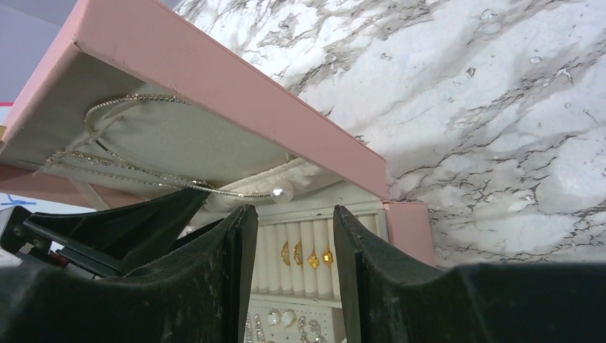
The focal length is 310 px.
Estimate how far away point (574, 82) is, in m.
0.204
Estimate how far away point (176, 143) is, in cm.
18.2
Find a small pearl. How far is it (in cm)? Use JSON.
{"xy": [283, 189], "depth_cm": 20.4}
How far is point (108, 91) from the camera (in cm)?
12.7
